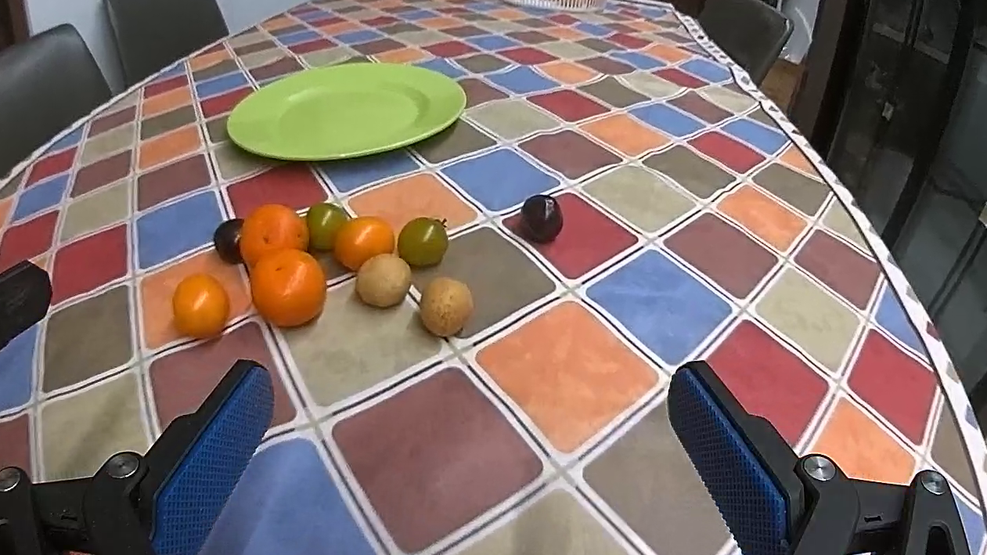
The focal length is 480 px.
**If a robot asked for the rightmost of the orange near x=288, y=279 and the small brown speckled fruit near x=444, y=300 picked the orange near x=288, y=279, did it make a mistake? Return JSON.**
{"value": "yes"}

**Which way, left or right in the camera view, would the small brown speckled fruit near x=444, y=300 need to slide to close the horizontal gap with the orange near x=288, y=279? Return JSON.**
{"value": "left"}

